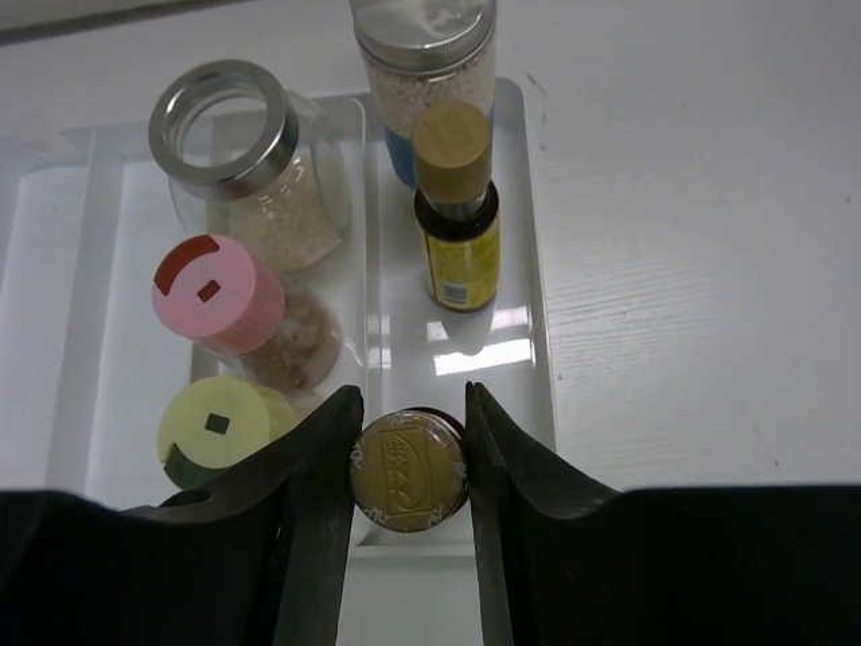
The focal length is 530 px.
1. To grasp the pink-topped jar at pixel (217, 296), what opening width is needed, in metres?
Probably around 0.04 metres.
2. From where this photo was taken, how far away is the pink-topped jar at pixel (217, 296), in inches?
Close to 9 inches.
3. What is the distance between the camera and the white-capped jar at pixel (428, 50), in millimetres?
Somewhere near 200 millimetres.
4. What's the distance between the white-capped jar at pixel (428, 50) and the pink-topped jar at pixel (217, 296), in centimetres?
approx 13 centimetres
